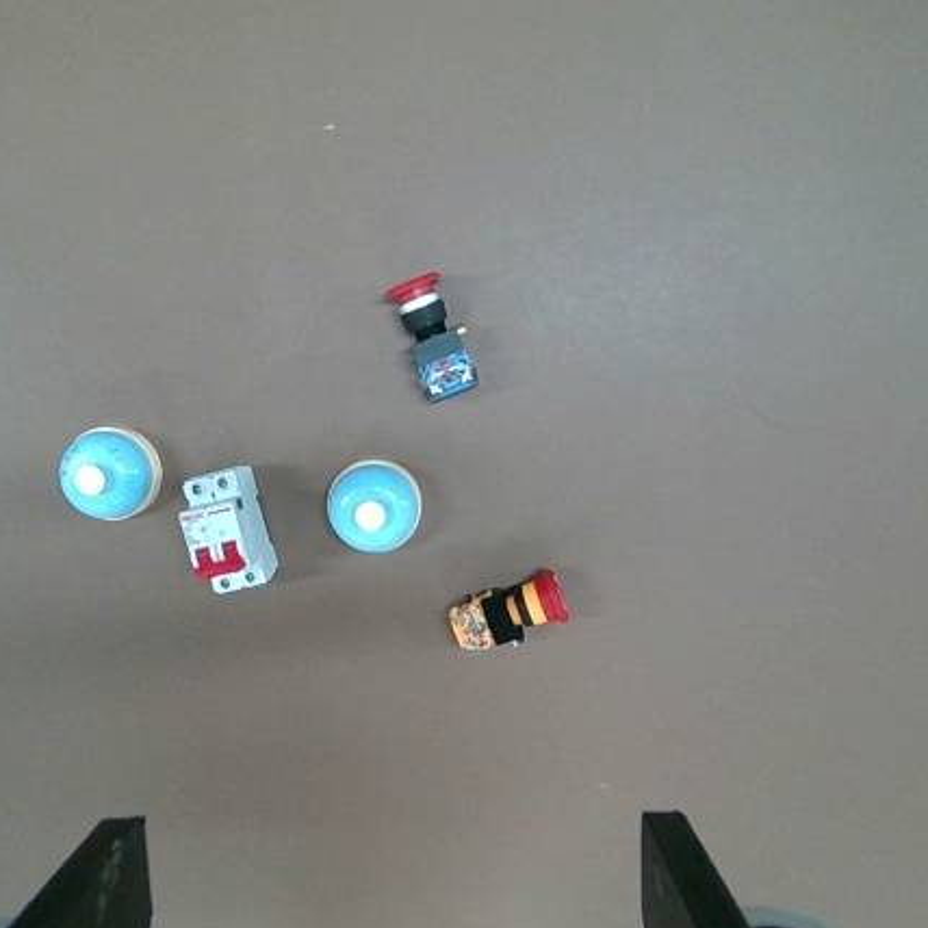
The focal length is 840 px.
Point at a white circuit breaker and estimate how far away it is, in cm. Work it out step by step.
Pixel: (224, 525)
Edge pixels: (209, 472), (242, 589)
Size in the image = √((242 - 209)² + (589 - 472)²) = 122 px
Actual size ≈ 7.8 cm
Depth = focal length × actual size / size in the image = 840 × 7.8 / 122 = 53.7 cm
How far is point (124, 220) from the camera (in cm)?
55.0
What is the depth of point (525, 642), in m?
0.600
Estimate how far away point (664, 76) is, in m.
0.528
